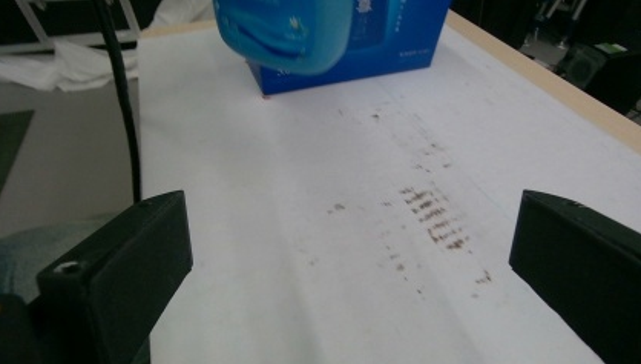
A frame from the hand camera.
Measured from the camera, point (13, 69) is 1.50 meters away.
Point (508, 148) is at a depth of 0.36 meters.
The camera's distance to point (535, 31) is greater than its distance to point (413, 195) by 1.80 meters.
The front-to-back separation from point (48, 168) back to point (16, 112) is 0.20 meters.
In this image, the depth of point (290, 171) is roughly 0.33 meters.
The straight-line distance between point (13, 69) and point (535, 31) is 2.87 meters.
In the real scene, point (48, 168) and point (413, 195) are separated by 1.42 meters, point to point.
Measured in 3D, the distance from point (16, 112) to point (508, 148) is 1.86 meters.
